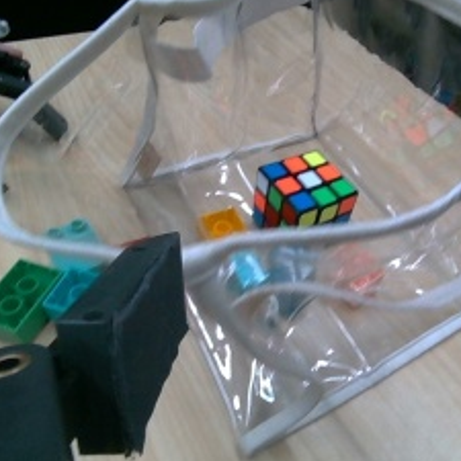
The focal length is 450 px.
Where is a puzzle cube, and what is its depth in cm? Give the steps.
Location: (306, 195)
Endpoints: (255, 189), (355, 189)
Size in the image = 355 − 255 = 100 px
Physical size ≈ 7.6 cm
Depth = focal length × physical size / size in the image = 450 × 7.6 / 100 = 34.2 cm
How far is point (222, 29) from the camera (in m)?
0.254
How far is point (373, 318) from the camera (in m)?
0.325
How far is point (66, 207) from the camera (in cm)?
36.0
